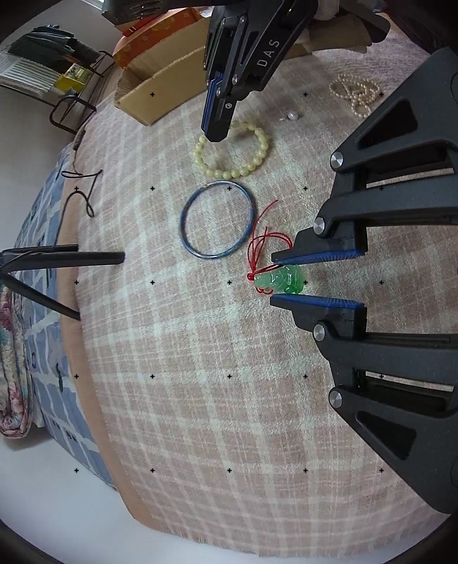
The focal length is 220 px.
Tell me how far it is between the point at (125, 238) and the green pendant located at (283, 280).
19.1 centimeters
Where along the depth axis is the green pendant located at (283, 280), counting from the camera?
11.2 centimeters
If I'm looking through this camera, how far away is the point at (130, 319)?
21.5 centimeters
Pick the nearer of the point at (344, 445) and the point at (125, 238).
The point at (344, 445)
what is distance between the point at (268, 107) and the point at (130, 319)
25.8 centimeters
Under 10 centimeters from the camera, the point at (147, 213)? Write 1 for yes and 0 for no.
0
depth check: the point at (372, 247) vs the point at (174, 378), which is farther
The point at (174, 378)
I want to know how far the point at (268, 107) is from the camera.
15.6 centimeters
